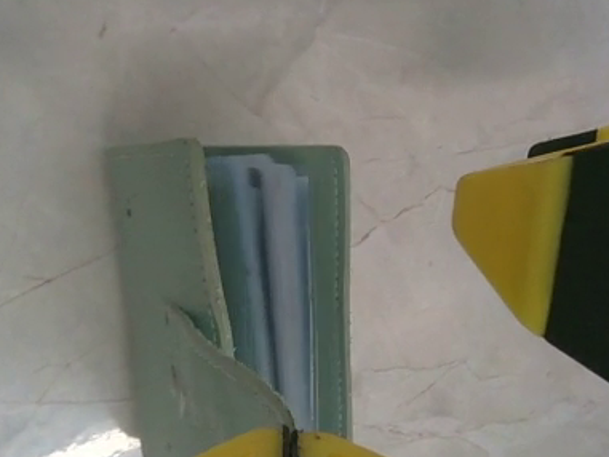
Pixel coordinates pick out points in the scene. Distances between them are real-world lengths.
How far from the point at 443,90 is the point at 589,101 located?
10.6cm

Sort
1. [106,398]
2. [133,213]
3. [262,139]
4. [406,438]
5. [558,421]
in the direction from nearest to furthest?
[133,213]
[106,398]
[262,139]
[406,438]
[558,421]

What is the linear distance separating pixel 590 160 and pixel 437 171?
171 mm

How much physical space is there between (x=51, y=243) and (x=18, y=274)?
14 millimetres

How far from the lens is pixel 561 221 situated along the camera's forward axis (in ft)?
0.38

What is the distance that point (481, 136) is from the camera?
293 millimetres

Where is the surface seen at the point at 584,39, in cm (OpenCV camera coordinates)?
(14.4, -9.8, 32.6)

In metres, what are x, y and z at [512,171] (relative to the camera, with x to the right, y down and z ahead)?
(0.041, -0.011, 0.126)

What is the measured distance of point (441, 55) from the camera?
0.28 meters

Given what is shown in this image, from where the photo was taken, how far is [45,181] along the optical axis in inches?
7.59

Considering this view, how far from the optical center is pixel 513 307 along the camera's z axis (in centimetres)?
12.6

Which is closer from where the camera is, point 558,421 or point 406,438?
point 406,438

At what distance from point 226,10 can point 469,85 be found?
0.12 metres

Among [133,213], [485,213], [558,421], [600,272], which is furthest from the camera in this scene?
[558,421]

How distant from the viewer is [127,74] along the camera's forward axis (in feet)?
0.67

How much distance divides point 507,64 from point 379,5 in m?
0.08

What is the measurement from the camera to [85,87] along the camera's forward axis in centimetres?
19.6

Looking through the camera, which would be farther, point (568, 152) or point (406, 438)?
point (406, 438)

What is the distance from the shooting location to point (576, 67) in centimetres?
32.5

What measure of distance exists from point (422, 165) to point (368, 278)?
5.5 cm

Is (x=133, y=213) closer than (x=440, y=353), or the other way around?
(x=133, y=213)

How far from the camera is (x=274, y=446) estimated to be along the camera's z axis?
0.271 feet

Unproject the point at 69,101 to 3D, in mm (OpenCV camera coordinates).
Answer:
(-74, -40, 194)
